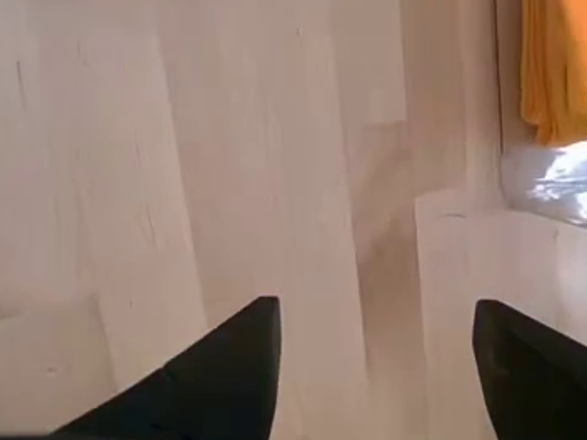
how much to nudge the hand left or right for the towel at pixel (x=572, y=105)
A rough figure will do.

13cm to the right.

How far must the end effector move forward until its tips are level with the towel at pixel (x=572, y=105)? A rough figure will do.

23cm.

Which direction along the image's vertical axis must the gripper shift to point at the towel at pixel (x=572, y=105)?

Up.

